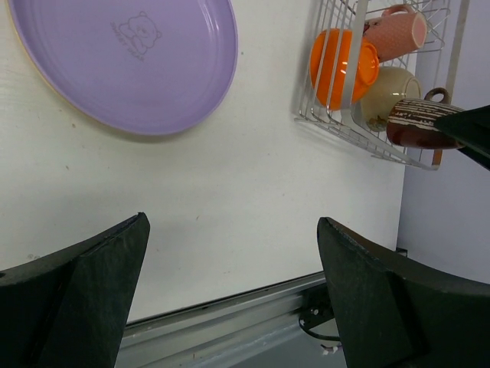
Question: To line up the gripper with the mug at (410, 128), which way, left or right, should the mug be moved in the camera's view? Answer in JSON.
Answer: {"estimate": "left"}

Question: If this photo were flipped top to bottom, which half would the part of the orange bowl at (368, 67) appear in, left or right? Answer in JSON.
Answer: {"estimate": "right"}

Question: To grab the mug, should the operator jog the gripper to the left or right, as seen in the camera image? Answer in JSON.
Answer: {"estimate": "right"}

